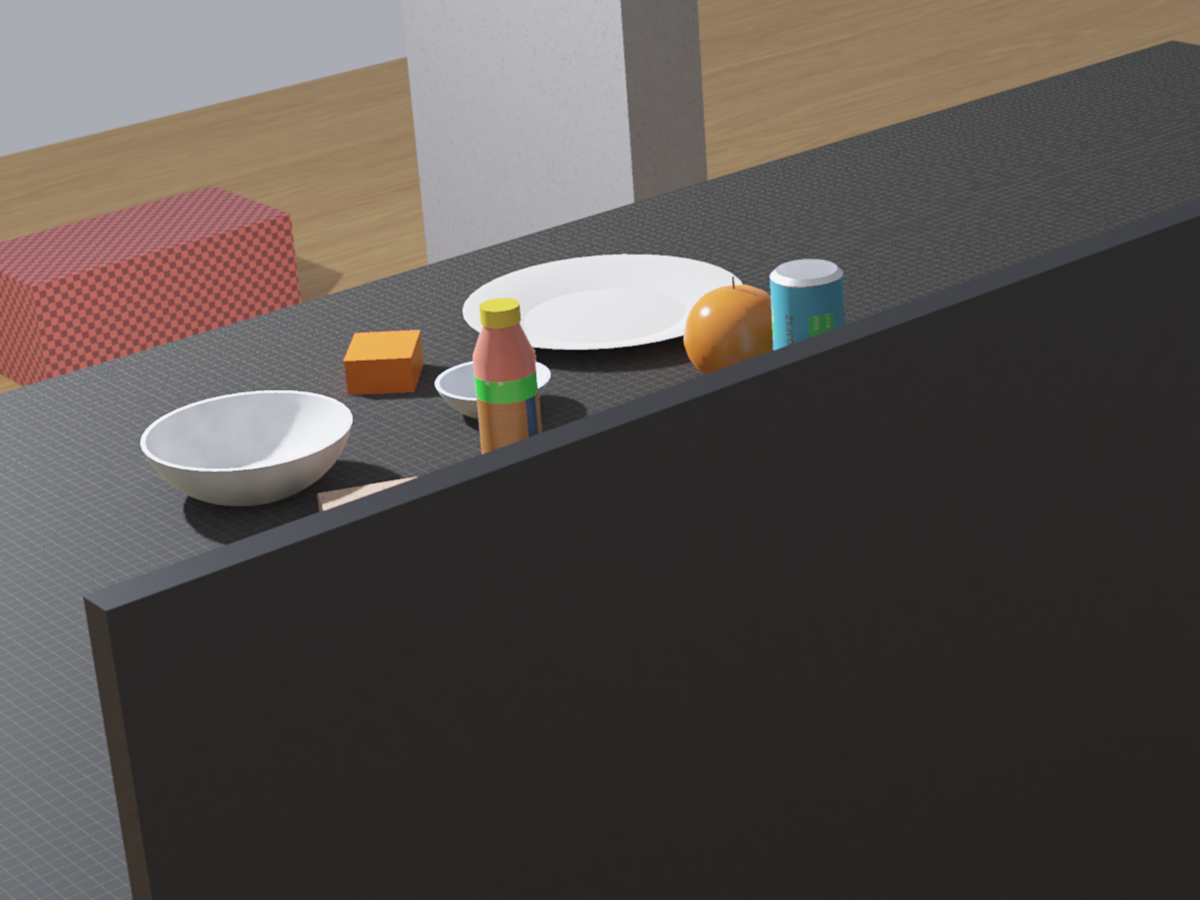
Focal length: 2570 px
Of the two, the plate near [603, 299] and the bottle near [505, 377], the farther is the plate.
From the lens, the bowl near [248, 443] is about 1.96 m away.
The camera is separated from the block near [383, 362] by 2.07 m.
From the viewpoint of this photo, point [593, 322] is 2.19 m away.
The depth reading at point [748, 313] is 2.00 m.
